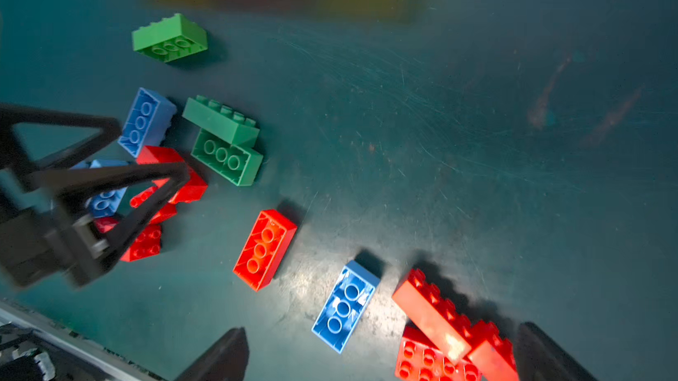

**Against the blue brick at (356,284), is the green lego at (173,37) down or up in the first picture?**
up

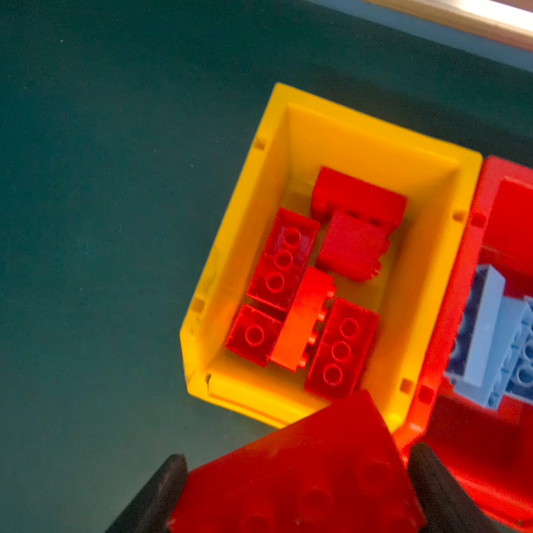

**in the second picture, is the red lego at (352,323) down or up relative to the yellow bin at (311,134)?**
down

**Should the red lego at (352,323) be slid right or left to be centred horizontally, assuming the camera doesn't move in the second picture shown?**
left

